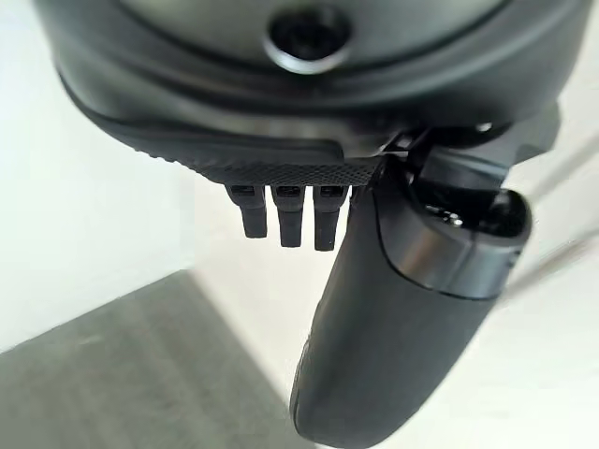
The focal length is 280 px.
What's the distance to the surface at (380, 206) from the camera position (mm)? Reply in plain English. The depth is 61 mm.
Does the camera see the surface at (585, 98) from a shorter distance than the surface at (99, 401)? Yep
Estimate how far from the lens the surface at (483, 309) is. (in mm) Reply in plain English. Roughly 61 mm from the viewpoint.
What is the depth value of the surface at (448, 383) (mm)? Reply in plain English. It's 287 mm away.
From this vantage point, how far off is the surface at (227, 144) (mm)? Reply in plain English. 61 mm.
